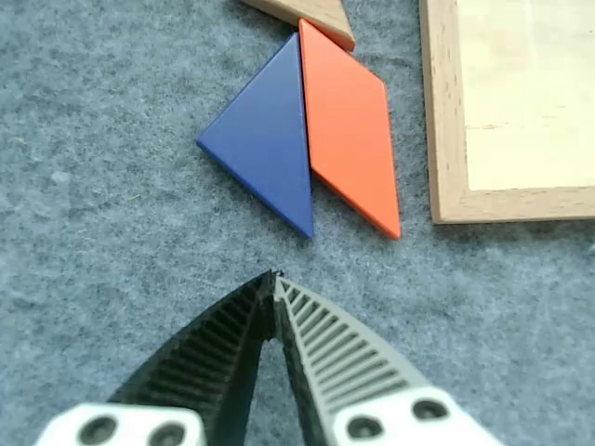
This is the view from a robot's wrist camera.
Checking the surface at <137, 147> against the surface at <398, 407>, the farther from the camera turns out to be the surface at <137, 147>.
Along the camera's viewing axis, the surface at <320, 110> is 5.0 inches out.
Going straight from the surface at <398, 407> to the surface at <320, 110> covers 3.4 inches.
